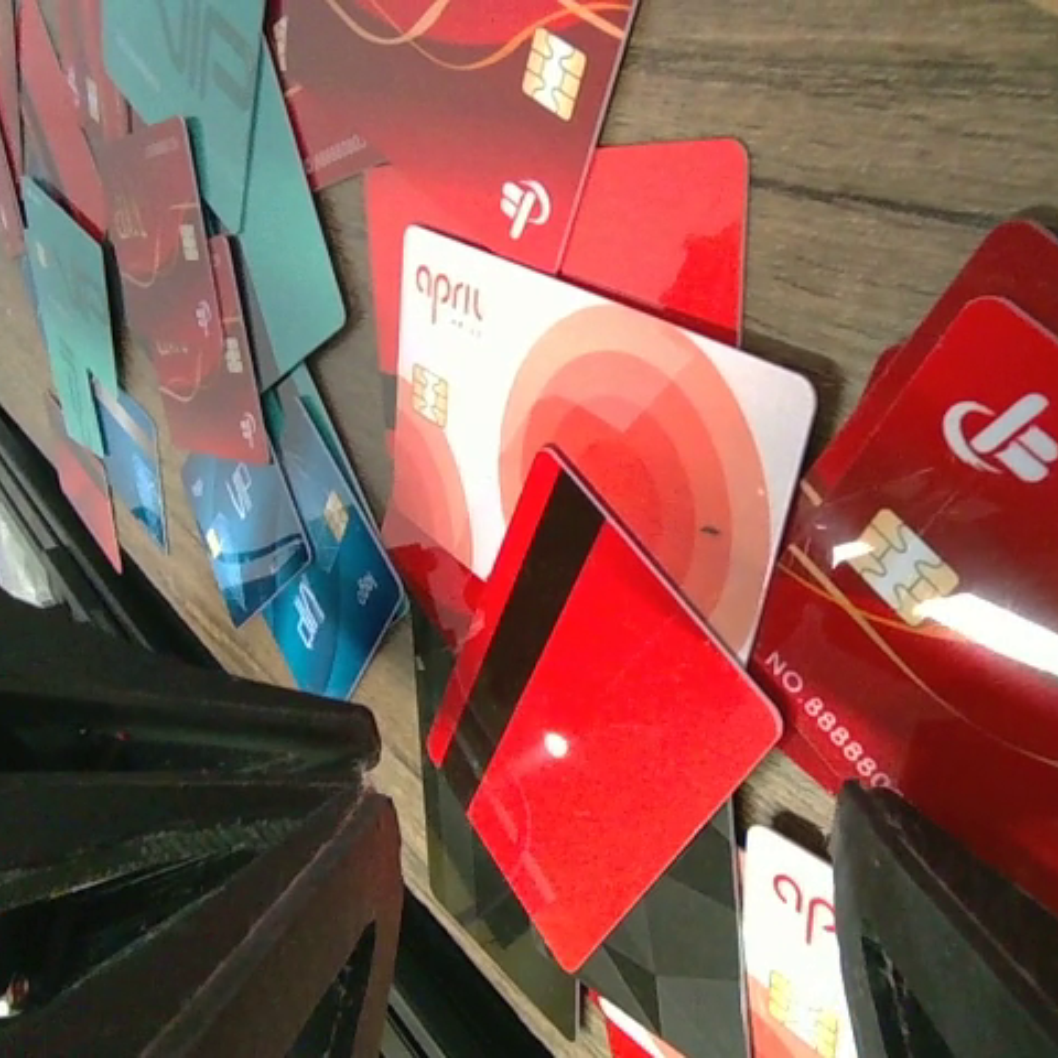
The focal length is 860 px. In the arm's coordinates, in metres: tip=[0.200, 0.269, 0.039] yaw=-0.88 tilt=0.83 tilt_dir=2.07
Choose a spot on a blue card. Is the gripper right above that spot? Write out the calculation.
Blue card: at (245, 516)
Going straight down, the gripper lands at: (756, 756)
Gap right in the picture ≈ -0.174 m
Gap up in the picture ≈ -0.004 m
Picture right, in the arm's axes = (cos(yaw), sin(yaw)) = (cos(-0.88), sin(-0.88)) = (0.637, -0.771)
Picture up, in the arm's axes = (-sin(yaw), cos(yaw)) = (0.771, 0.637)
Move = gap right × picture right + gap up × picture up = -0.174 × (0.637, -0.771) + (-0.004) × (0.771, 0.637) = (-0.114, 0.132) m
Target = tip + move = (0.200, 0.269) + (-0.114, 0.132) = (0.086, 0.401) m
Length of the move = √((-0.114)² + 0.132²) = 0.174 m
Lined up (within 0.02 m)? 0.174 ≥ 0.02, so no
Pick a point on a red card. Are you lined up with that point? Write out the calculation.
Red card: at (594, 693)
Going straight down, the gripper lands at: (756, 756)
Gap right in the picture ≈ -0.031 m
Gap up in the picture ≈ -0.003 m
Picture right, in the arm's axes = (cos(yaw), sin(yaw)) = (cos(-0.88), sin(-0.88)) = (0.637, -0.771)
Picture up, in the arm's axes = (-sin(yaw), cos(yaw)) = (0.771, 0.637)
Move = gap right × picture right + gap up × picture up = -0.031 × (0.637, -0.771) + (-0.003) × (0.771, 0.637) = (-0.022, 0.022) m
Target = tip + move = (0.200, 0.269) + (-0.022, 0.022) = (0.178, 0.291) m
Length of the move = √((-0.022)² + 0.022²) = 0.031 m
Lined up (within 0.02 m)? 0.031 ≥ 0.02, so no
